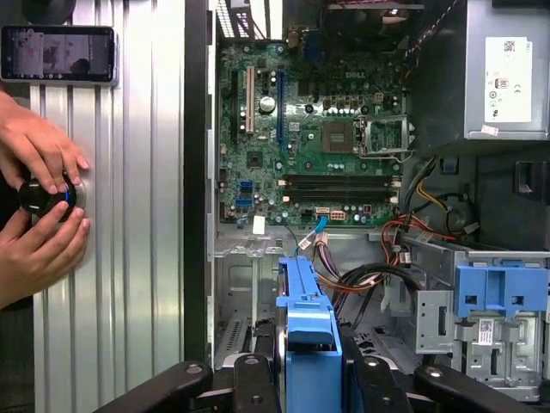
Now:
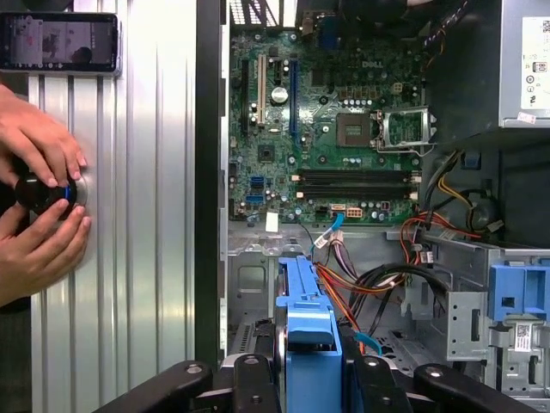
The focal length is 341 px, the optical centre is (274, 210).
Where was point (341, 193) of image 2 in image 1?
[326, 196]
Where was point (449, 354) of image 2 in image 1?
[418, 348]
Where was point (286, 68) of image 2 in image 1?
[273, 79]
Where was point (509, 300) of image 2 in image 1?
[472, 298]
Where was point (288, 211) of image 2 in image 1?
[275, 214]
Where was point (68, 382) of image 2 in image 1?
[68, 375]
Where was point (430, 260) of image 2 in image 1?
[407, 260]
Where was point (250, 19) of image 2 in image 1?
[239, 33]
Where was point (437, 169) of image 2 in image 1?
[417, 174]
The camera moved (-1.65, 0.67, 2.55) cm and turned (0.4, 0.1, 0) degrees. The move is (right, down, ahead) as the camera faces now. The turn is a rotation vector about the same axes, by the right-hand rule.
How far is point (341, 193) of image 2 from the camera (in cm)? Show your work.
Same point in image 1: (326, 196)
Lens distortion: small
Without the rotation = (326, 196) rotated by (-0.4, -0.1, 0) degrees = (325, 198)
Shift in x = 325 − 341 = -16 px
Pixels from centre = 325 − 274 = 51 px
Depth = (focal length × move right − pixels from centre × move ahead) / shift = (341 × (-1.65) − 51 × 2.55) / (-16) = (-562.65 − 130.05) / (-16) = -692.7 / (-16) = 43.3 cm
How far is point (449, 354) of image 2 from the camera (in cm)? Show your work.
Same point in image 1: (418, 348)
Lens distortion: small
Without the rotation = (418, 348) rotated by (-0.4, -0.1, 0) degrees = (418, 351)
Shift in x = 418 − 449 = -31 px
Pixels from centre = 418 − 274 = 144 px
Depth = (focal length × move right − pixels from centre × move ahead) / shift = (341 × (-1.65) − 144 × 2.55) / (-31) = (-562.65 − 367.2) / (-31) = -929.85 / (-31) = 30.0 cm
